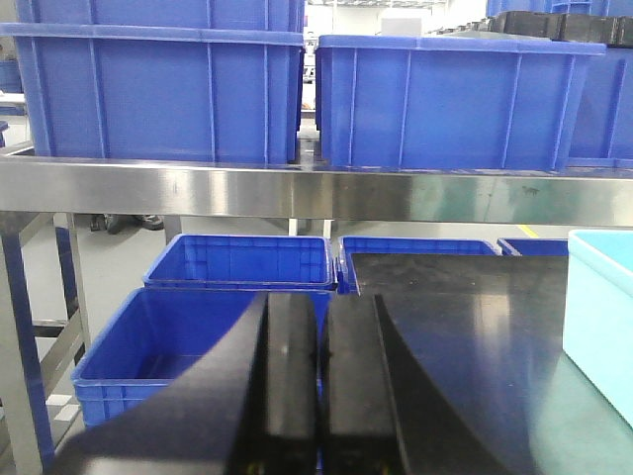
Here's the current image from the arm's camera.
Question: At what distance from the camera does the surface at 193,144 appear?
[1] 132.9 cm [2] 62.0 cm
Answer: 2

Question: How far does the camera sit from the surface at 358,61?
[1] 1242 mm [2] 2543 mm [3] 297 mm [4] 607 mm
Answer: 4

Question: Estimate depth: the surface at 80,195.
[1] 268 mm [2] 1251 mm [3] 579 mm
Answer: 3

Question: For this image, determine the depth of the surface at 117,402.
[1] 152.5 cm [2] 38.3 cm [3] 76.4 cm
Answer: 3

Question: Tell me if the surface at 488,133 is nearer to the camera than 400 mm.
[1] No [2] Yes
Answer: 1

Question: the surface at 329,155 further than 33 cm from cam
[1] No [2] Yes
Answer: 2

